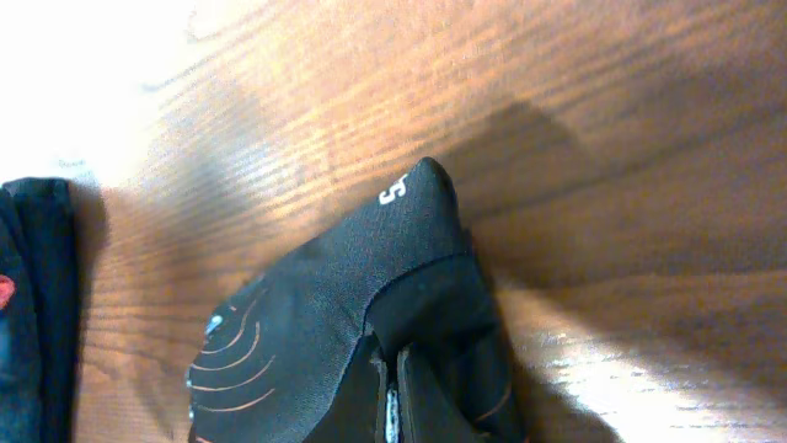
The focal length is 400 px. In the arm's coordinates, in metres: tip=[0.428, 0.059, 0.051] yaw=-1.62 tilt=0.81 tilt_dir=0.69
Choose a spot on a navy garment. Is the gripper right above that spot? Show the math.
Navy garment: at (39, 318)
Going straight down, the gripper lands at: (487, 336)
Offset right in the image ~ -0.384 m
Offset up in the image ~ -0.016 m (measured parallel to the ground, though from here the point appears above the landing spot)
Image right, in the arm's axes = (cos(yaw), sin(yaw)) = (cos(-1.62), sin(-1.62)) = (-0.049, -0.999)
Image up, in the arm's axes = (-sin(yaw), cos(yaw)) = (0.999, -0.049)
Move = offset right * image right + offset up * image up = -0.384 * (-0.049, -0.999) + (-0.016) * (0.999, -0.049) = (0.003, 0.384) m
Goal = tip + move = (0.428, 0.059) + (0.003, 0.384) = (0.431, 0.443) m
Distance to move = sqrt(0.003**2 + 0.384**2) = 0.384 m
Lined up (within 0.02 m)? 0.384 >= 0.02, so no
